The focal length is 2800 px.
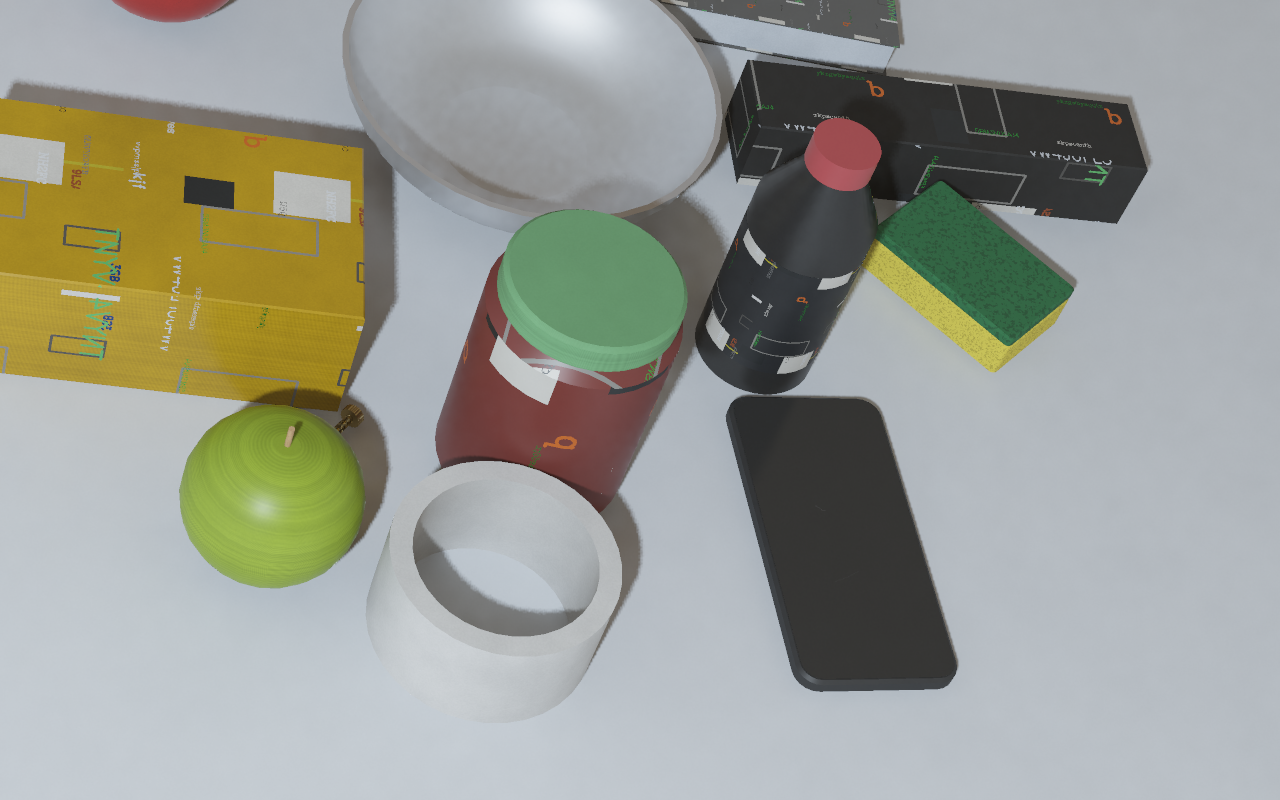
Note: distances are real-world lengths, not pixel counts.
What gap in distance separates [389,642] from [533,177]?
28.6 centimetres

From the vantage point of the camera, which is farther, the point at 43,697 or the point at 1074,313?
the point at 1074,313

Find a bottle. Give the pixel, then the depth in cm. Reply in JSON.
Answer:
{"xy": [792, 262], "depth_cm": 119.9}

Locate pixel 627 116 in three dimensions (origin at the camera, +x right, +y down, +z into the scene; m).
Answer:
(-0.006, -0.135, 1.338)

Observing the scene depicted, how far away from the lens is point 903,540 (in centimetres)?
122.1

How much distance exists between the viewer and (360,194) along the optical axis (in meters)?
1.188

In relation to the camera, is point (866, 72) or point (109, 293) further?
point (866, 72)

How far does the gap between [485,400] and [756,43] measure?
34.9 cm

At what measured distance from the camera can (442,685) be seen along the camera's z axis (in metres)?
1.099

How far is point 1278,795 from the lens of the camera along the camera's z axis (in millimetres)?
1199

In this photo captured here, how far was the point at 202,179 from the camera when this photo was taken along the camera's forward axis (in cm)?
116.9

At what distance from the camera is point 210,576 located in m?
1.122

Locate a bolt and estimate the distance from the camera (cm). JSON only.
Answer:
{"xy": [350, 418], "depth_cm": 118.3}

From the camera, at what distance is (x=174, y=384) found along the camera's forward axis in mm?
1170

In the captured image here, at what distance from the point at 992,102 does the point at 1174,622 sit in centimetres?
28.3

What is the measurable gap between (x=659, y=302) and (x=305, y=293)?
5.81 inches

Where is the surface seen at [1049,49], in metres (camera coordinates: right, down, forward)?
(0.215, -0.184, 1.473)

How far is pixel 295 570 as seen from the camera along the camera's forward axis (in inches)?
43.02

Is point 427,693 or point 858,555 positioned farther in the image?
point 858,555
